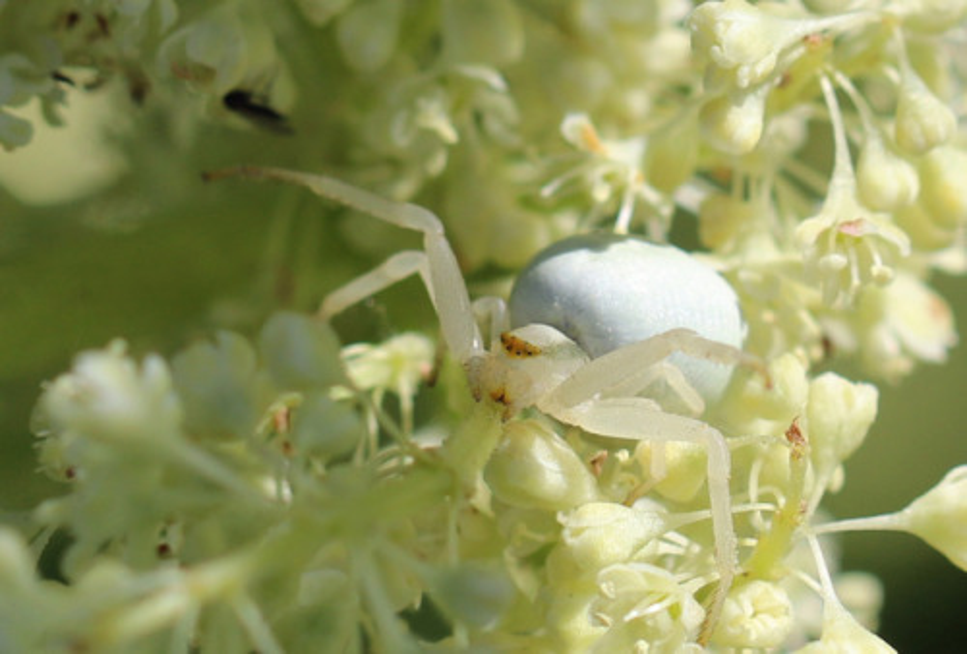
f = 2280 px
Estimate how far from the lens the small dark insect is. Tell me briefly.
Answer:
Roughly 76 mm.
